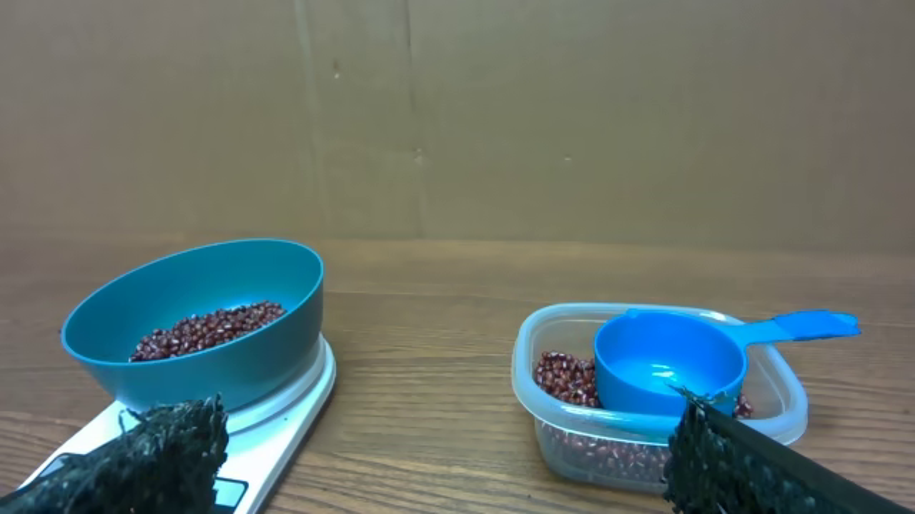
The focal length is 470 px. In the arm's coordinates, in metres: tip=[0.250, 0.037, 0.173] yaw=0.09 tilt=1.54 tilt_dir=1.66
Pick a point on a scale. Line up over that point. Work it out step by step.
Scale: pixel (268, 426)
Where the gripper would land: below the picture
Offset right in the picture ≈ -0.134 m
Offset up in the picture ≈ 0.160 m
Picture right, in the arm's axes = (cos(yaw), sin(yaw)) = (cos(0.09), sin(0.09)) = (0.996, 0.090)
Picture up, in the arm's axes = (-sin(yaw), cos(yaw)) = (-0.090, 0.996)
Move = offset right × picture right + offset up × picture up = -0.134 × (0.996, 0.090) + 0.160 × (-0.090, 0.996) = (-0.148, 0.147) m
Goal = tip + move = (0.250, 0.037) + (-0.148, 0.147) = (0.102, 0.184) m
Length of the move = √((-0.148)² + 0.147²) = 0.209 m
Lined up already (within 0.02 m)? 0.209 ≥ 0.02, so no
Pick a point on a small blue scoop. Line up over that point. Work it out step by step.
Small blue scoop: pixel (662, 349)
Where the gripper would land: below the picture
Offset right in the picture ≈ 0.141 m
Offset up in the picture ≈ 0.195 m
Picture right, in the arm's axes = (cos(yaw), sin(yaw)) = (cos(0.09), sin(0.09)) = (0.996, 0.090)
Picture up, in the arm's axes = (-sin(yaw), cos(yaw)) = (-0.090, 0.996)
Move = offset right × picture right + offset up × picture up = 0.141 × (0.996, 0.090) + 0.195 × (-0.090, 0.996) = (0.123, 0.207) m
Goal = tip + move = (0.250, 0.037) + (0.123, 0.207) = (0.373, 0.244) m
Length of the move = √(0.123² + 0.207²) = 0.241 m
Lined up already (within 0.02 m)? 0.241 ≥ 0.02, so no
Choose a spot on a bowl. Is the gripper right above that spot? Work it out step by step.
Bowl: pixel (223, 276)
Where the gripper would land: below the picture
Offset right in the picture ≈ -0.206 m
Offset up in the picture ≈ 0.284 m
Picture right, in the arm's axes = (cos(yaw), sin(yaw)) = (cos(0.09), sin(0.09)) = (0.996, 0.090)
Picture up, in the arm's axes = (-sin(yaw), cos(yaw)) = (-0.090, 0.996)
Move = offset right × picture right + offset up × picture up = -0.206 × (0.996, 0.090) + 0.284 × (-0.090, 0.996) = (-0.231, 0.264) m
Goal = tip + move = (0.250, 0.037) + (-0.231, 0.264) = (0.019, 0.301) m
Length of the move = √((-0.231)² + 0.264²) = 0.351 m
Lined up (within 0.02 m)? 0.351 ≥ 0.02, so no
